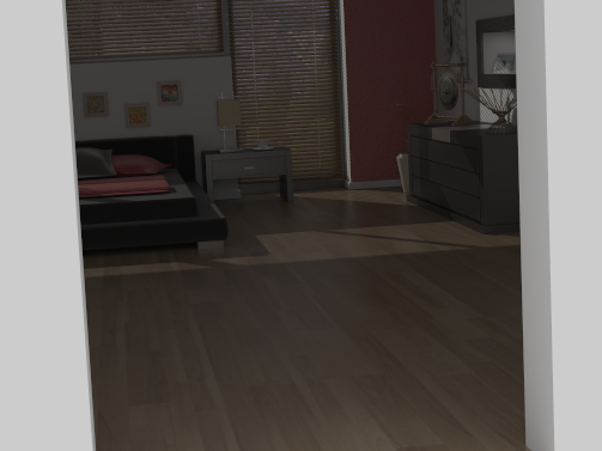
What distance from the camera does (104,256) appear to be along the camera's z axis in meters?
6.44

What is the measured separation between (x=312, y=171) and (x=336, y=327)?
499 centimetres

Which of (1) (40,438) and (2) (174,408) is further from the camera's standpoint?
(2) (174,408)

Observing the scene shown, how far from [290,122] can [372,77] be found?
817 millimetres

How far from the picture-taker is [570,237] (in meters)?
2.79

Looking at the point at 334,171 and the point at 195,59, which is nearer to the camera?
the point at 195,59

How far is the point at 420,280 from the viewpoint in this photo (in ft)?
17.6

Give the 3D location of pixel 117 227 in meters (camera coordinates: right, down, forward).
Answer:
(-1.11, 0.01, 6.42)

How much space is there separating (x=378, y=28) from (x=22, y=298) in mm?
6932

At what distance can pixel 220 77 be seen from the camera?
8.83 m

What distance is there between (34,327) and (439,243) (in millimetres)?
4087

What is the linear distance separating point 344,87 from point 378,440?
6.36 m

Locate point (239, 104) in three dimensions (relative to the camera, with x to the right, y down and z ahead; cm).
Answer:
(-50, -98, 859)

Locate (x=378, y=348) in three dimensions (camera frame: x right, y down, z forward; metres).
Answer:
(0.30, 0.47, 4.13)

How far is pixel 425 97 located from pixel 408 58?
0.38 m

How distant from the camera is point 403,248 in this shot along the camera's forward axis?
20.6 ft

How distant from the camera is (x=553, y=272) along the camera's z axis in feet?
9.17

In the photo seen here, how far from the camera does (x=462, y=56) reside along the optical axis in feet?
27.8

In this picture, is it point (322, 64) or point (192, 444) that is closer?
point (192, 444)

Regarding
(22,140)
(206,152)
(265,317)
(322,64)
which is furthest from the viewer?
(322,64)

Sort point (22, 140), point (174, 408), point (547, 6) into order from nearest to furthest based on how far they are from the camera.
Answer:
point (22, 140), point (547, 6), point (174, 408)

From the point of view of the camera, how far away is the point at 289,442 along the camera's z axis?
3165 millimetres

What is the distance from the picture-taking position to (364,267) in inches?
227
